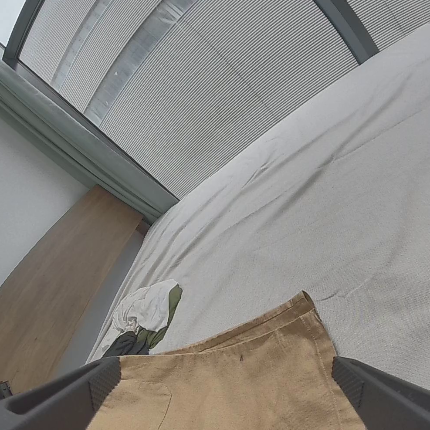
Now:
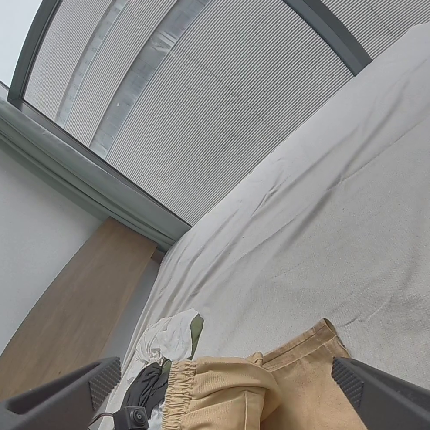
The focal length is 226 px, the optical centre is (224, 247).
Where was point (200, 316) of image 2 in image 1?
[179, 286]
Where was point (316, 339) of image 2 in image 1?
[293, 312]
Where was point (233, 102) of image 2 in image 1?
[234, 77]
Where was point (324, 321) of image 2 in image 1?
[302, 294]
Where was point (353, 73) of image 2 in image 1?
[358, 62]
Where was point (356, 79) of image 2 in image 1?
[361, 68]
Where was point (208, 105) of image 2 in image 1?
[208, 77]
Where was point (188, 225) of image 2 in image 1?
[176, 198]
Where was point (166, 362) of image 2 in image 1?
[141, 330]
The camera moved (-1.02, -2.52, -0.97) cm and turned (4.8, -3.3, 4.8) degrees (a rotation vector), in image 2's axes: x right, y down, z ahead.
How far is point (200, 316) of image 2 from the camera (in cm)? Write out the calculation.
In image 1: (179, 286)
Lens distortion: small
Without the rotation = (179, 286) rotated by (-4.8, 3.3, -4.8) degrees = (196, 308)
Disparity in y = 308 - 316 = -8 px, too small to triangulate
Depth by eye ≈ 60.6 cm
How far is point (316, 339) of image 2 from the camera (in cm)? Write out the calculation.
In image 1: (293, 312)
Lens distortion: too large to triangulate
Depth by eye ≈ 28.1 cm
